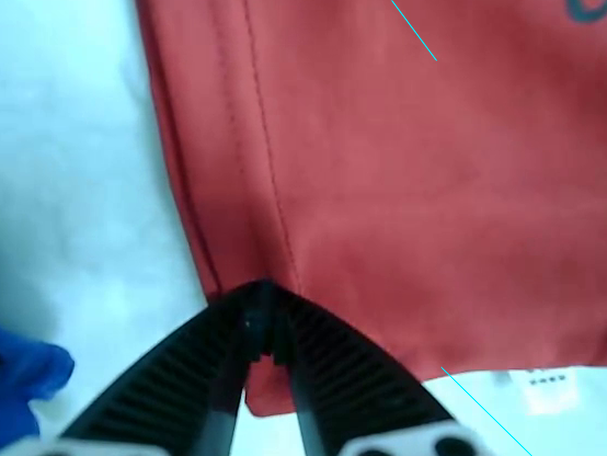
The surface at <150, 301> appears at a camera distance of 12.5 cm.
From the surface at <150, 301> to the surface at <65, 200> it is 3.2 cm.
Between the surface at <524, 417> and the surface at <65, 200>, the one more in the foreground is the surface at <65, 200>.
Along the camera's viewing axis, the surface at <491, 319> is 14.7 cm out.
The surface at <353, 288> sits 13.7 cm from the camera.
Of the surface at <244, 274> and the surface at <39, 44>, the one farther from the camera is the surface at <244, 274>.
